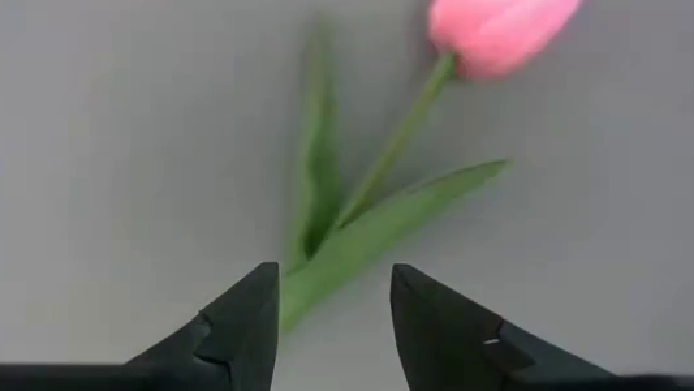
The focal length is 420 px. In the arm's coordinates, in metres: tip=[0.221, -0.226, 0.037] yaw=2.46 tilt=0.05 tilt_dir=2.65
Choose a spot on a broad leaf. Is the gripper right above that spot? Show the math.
Broad leaf: at (356, 244)
Spot straight below the gripper: (325, 228)
Error right in the image ≈ 0.010 m
Error up in the image ≈ -0.005 m
Image right, in the arm's axes = (cos(yaw), sin(yaw)) = (cos(2.46), sin(2.46)) = (-0.777, 0.630)
Image up, in the arm's axes = (-sin(yaw), cos(yaw)) = (-0.630, -0.777)
Move = error right × image right + error up × image up = 0.010 × (-0.777, 0.630) + (-0.005) × (-0.630, -0.777) = (-0.005, 0.010) m
New position = tip + move = (0.221, -0.226) + (-0.005, 0.010) = (0.216, -0.216) m
Distance to move = √((-0.005)² + 0.010²) = 0.011 m
Lined up (within 0.02 m)? 0.011 < 0.02, so yes
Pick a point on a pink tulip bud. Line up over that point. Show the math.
Pink tulip bud: at (500, 9)
Spot straight below the gripper: (325, 228)
Error right in the image ≈ 0.042 m
Error up in the image ≈ 0.065 m
Image right, in the arm's axes = (cos(yaw), sin(yaw)) = (cos(2.46), sin(2.46)) = (-0.777, 0.630)
Image up, in the arm's axes = (-sin(yaw), cos(yaw)) = (-0.630, -0.777)
Move = error right × image right + error up × image up = 0.042 × (-0.777, 0.630) + 0.065 × (-0.630, -0.777) = (-0.074, -0.024) m
New position = tip + move = (0.221, -0.226) + (-0.074, -0.024) = (0.147, -0.250) m
Distance to move = √((-0.074)² + (-0.024)²) = 0.078 m
Lined up before the move (within 0.02 m)? 0.078 ≥ 0.02, so no
